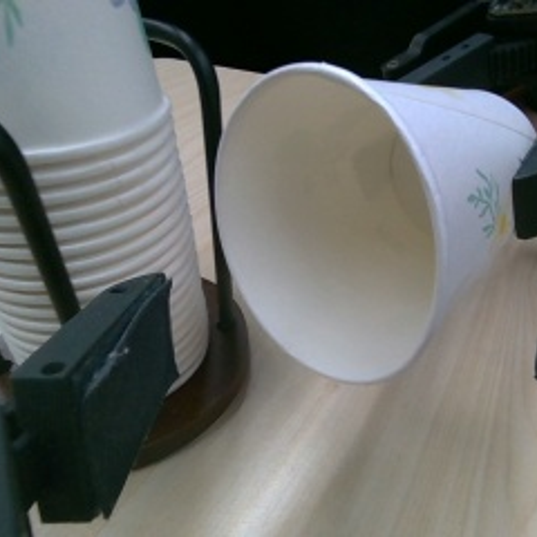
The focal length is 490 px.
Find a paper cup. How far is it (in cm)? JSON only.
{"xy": [365, 166], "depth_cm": 16.4}
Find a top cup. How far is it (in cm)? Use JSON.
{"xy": [16, 52], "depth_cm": 10.7}
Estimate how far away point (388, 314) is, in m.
0.143
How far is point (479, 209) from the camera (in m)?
0.109
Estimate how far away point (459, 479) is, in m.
0.171
